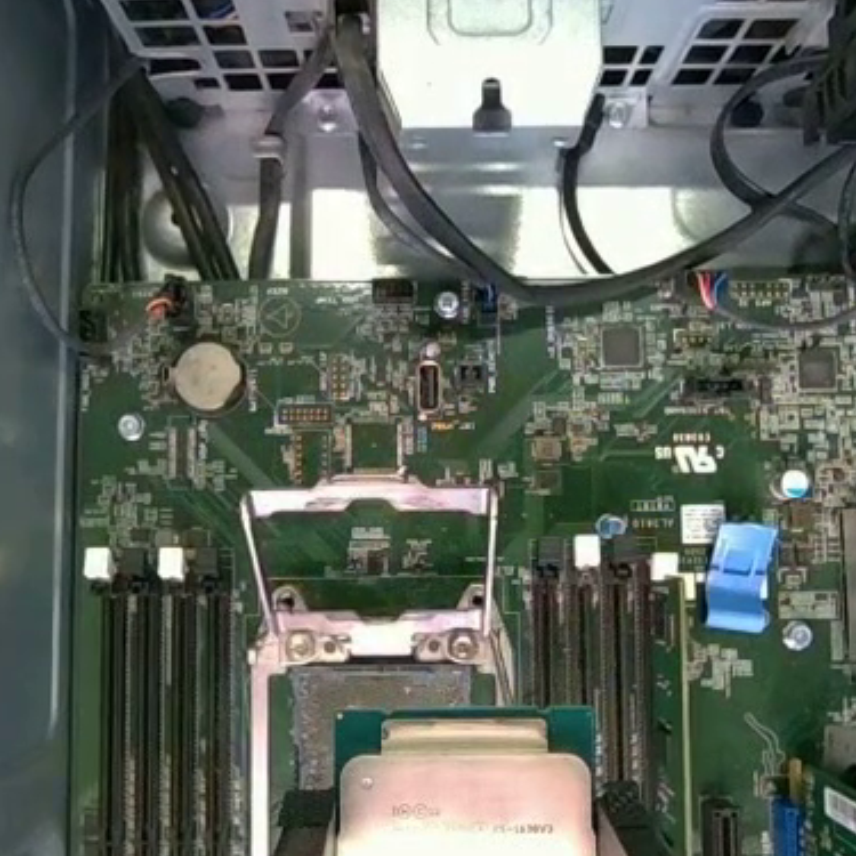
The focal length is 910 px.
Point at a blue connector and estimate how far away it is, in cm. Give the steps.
Location: (740, 567)
Edge pixels: (733, 632), (745, 523)
Span in the image = sqrt((745 - 733)**2 + (632 - 523)**2) = 110 px
Actual span ~ 3.1 cm
Depth = focal length * actual span / span in the image = 910 * 3.1 / 110 = 25.6 cm
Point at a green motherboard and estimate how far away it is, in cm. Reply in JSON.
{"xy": [638, 425], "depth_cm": 26.8}
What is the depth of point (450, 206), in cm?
28.9
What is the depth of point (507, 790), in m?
0.14
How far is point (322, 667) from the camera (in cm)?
25.9
